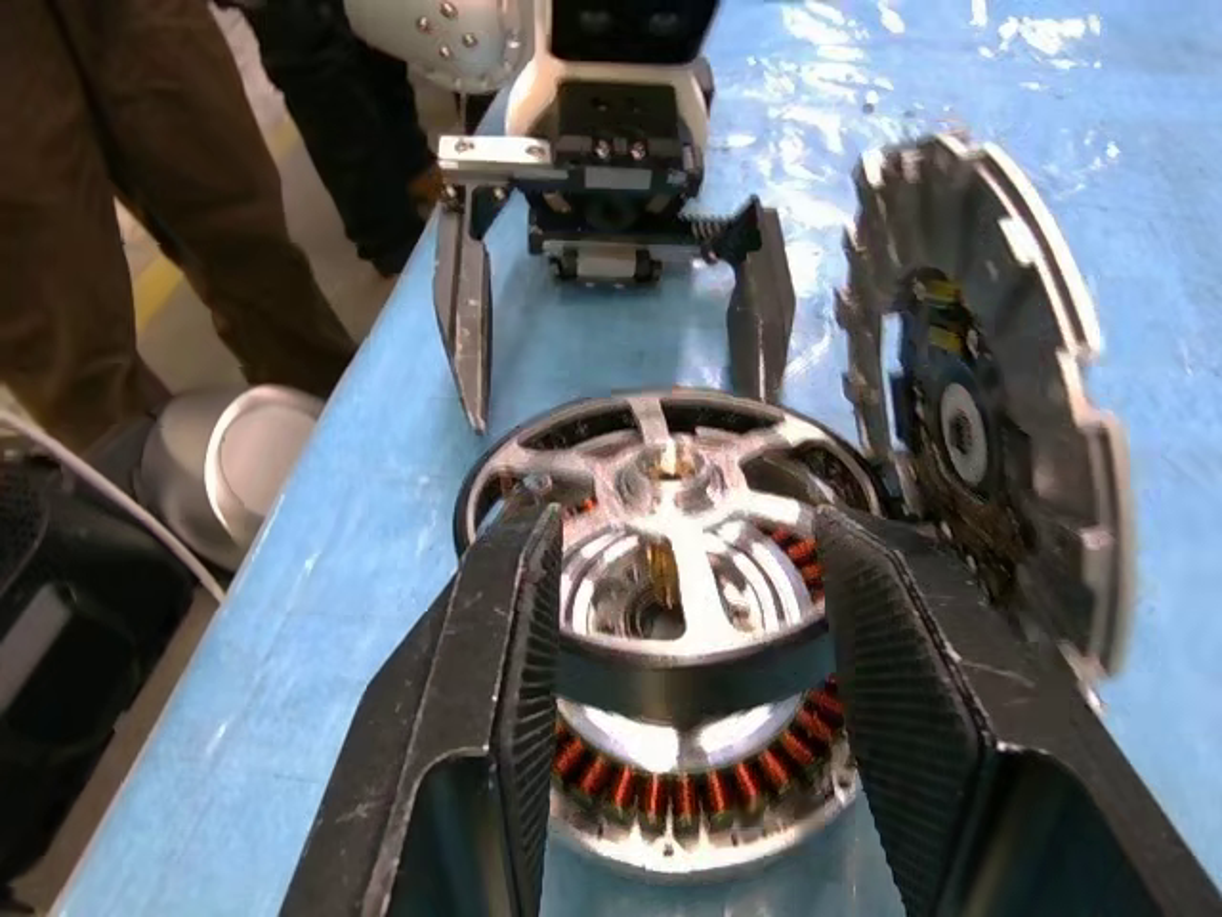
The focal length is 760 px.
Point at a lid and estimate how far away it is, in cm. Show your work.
Position in the image: (999, 449)
Endpoints: (921, 140), (1033, 622)
Span in the image = sqrt((1033 - 921)^2 + (622 - 140)^2) = 495 px
Physical span: about 6.7 cm
Depth = focal length * physical span / span in the image = 760 * 6.7 / 495 = 10.3 cm
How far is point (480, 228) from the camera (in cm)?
21.8
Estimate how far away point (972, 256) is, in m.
0.099
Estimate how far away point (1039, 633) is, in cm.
9.1
